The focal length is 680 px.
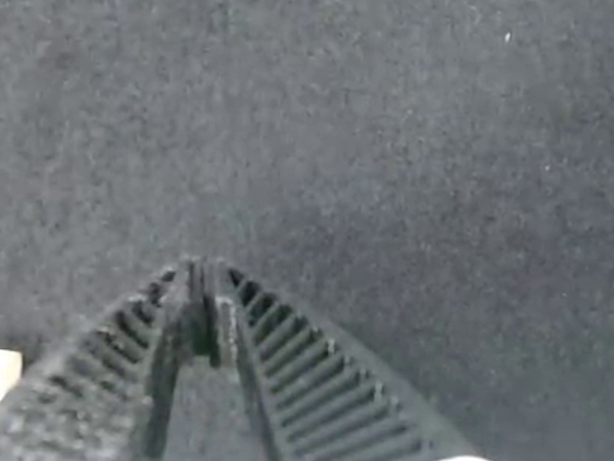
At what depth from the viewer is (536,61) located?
0.16 m

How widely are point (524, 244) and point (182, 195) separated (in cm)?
7.7

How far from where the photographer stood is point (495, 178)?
156 millimetres

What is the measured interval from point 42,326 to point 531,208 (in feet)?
0.36

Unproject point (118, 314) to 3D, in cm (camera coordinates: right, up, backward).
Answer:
(-3.0, -1.3, -10.9)

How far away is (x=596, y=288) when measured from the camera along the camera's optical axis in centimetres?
15.6

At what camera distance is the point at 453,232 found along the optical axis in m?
0.15

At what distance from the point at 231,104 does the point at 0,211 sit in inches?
2.23

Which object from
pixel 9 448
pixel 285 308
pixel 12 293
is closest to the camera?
pixel 9 448

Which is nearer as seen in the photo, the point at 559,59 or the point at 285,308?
the point at 285,308

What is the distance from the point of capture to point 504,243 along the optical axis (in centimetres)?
15.5

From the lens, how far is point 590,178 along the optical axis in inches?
6.20

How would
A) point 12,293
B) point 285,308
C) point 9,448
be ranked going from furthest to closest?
point 12,293 → point 285,308 → point 9,448

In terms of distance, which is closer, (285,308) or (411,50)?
(285,308)

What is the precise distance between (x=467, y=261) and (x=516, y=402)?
0.104 ft

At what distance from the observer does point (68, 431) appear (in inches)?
3.38

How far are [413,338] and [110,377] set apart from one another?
0.08 metres

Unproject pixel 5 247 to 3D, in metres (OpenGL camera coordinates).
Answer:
(-0.067, -0.004, -0.148)

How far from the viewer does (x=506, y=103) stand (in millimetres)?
157

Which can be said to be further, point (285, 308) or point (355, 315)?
point (355, 315)

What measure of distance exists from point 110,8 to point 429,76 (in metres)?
0.07

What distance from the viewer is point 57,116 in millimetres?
150

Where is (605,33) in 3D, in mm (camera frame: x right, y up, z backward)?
(68, 45, -160)
